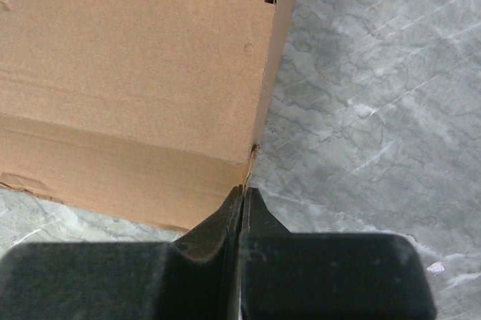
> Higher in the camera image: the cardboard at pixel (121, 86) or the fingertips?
The cardboard at pixel (121, 86) is higher in the camera image.
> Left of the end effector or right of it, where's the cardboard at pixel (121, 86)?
It's left for the cardboard at pixel (121, 86).
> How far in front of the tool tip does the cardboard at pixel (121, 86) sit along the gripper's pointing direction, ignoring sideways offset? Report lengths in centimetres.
About 1.3 cm along the axis.
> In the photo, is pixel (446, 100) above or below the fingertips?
In the photo, pixel (446, 100) is above the fingertips.
